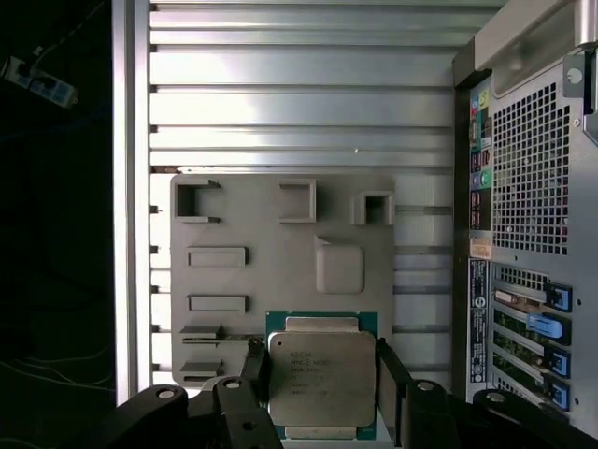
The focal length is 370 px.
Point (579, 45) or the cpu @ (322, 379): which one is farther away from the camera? point (579, 45)
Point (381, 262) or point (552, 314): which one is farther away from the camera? point (381, 262)
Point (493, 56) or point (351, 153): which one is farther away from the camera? point (351, 153)
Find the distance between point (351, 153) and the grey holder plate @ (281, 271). 13.5 cm
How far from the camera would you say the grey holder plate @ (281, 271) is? 36.2 cm
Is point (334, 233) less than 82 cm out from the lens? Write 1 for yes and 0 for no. 1
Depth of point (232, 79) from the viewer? 36.3 cm
